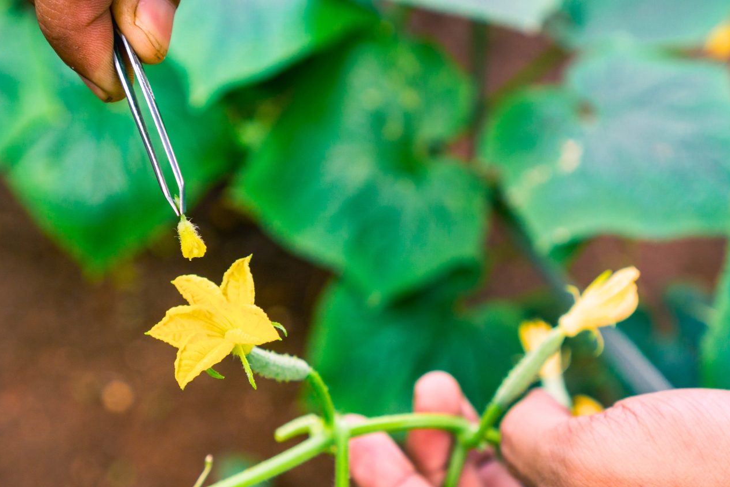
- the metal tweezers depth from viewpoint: 287 mm
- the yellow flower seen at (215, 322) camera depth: 263 mm
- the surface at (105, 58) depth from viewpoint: 304 mm
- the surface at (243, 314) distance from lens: 258 mm
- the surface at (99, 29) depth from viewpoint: 299 mm
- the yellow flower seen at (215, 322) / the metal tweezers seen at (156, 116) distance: 90 mm
